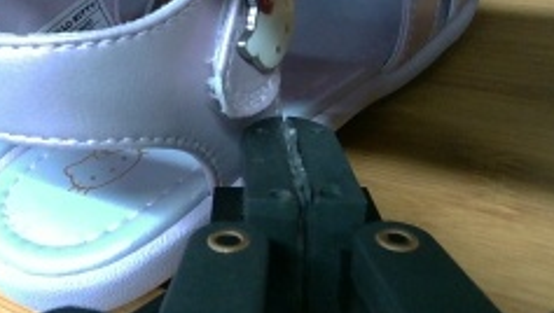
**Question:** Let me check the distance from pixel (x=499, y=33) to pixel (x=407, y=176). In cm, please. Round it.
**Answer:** 7 centimeters or so.

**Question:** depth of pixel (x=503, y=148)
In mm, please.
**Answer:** Its depth is about 130 millimeters.

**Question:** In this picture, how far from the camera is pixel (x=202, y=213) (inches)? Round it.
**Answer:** The depth is 4 inches.

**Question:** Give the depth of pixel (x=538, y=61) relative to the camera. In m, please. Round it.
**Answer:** It's about 0.15 meters away.

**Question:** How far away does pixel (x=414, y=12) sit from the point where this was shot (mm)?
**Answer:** The depth is 132 millimeters.

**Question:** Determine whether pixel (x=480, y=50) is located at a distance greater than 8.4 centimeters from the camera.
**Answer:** Yep.

